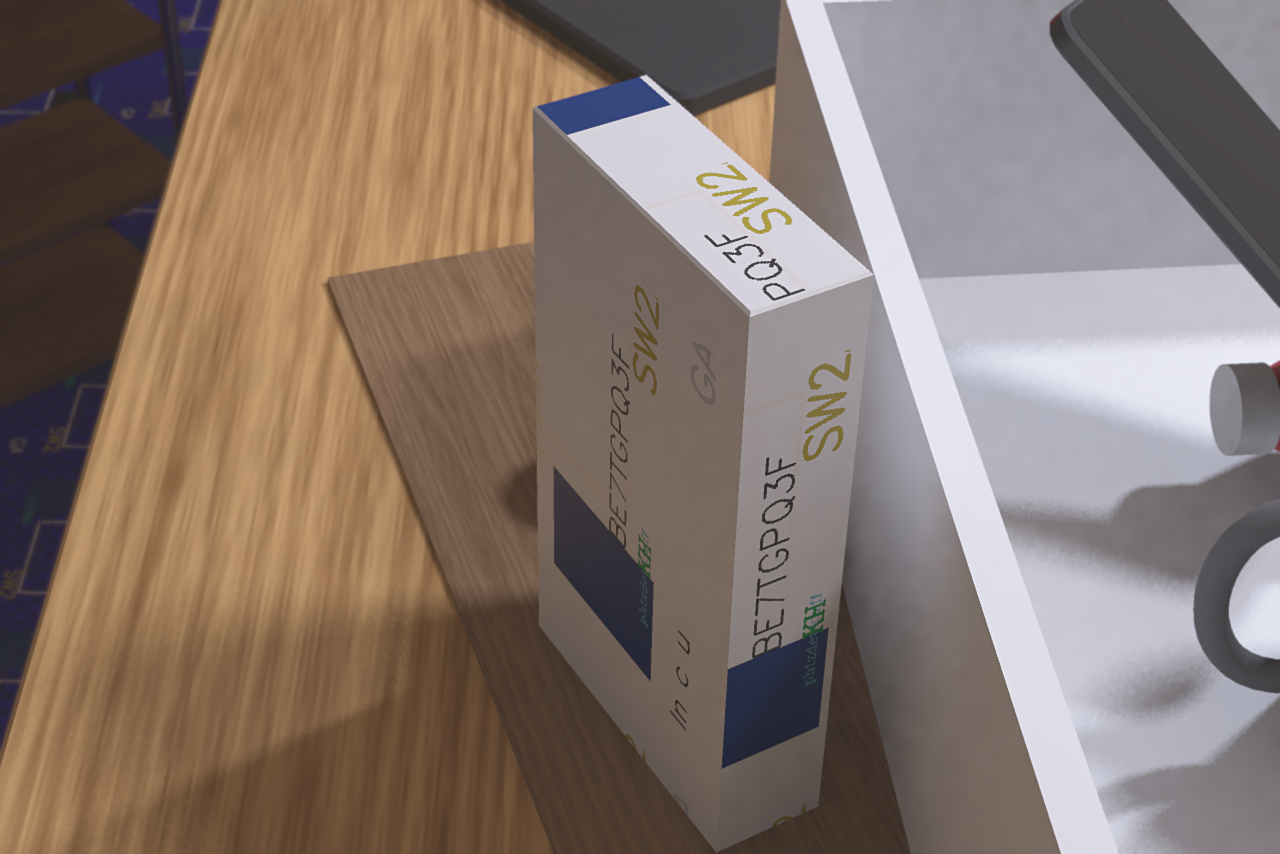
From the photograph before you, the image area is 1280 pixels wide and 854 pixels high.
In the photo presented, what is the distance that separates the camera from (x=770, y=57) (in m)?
0.945

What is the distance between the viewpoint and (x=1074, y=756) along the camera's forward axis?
1.607 ft

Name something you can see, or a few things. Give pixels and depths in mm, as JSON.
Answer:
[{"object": "box", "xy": [692, 449], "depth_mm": 552}]

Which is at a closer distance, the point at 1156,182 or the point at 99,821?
the point at 99,821

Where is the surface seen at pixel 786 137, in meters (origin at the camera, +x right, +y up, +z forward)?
(0.051, 0.100, 0.770)

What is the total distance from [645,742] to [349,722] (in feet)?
0.294

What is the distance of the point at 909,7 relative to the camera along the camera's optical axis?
0.760 m

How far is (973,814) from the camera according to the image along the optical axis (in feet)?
1.788

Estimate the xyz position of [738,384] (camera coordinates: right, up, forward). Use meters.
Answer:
(0.023, 0.010, 0.519)

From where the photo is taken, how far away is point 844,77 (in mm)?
716

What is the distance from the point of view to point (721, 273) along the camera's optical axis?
51.5 centimetres

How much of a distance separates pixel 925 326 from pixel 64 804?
0.278m

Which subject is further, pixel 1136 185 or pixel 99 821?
pixel 1136 185

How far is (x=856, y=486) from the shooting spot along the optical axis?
67.5 centimetres

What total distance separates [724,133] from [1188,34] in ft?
0.830

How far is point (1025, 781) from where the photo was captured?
494 millimetres

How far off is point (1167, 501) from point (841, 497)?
0.217 metres

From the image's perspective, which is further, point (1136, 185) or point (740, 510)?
point (1136, 185)
